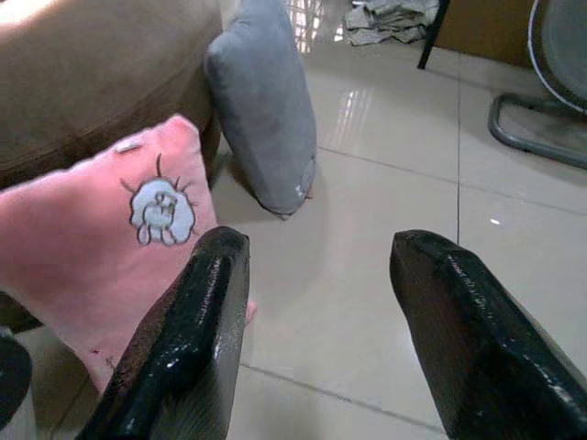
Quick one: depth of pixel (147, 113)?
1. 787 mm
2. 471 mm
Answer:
2. 471 mm
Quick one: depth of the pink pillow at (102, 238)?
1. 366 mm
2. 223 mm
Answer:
1. 366 mm
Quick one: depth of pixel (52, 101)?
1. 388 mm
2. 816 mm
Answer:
1. 388 mm
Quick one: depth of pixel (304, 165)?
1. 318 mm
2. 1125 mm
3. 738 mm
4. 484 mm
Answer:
3. 738 mm
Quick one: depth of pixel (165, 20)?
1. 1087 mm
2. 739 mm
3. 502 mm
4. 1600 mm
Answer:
3. 502 mm
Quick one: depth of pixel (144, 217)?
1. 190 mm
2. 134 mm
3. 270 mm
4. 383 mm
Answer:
4. 383 mm
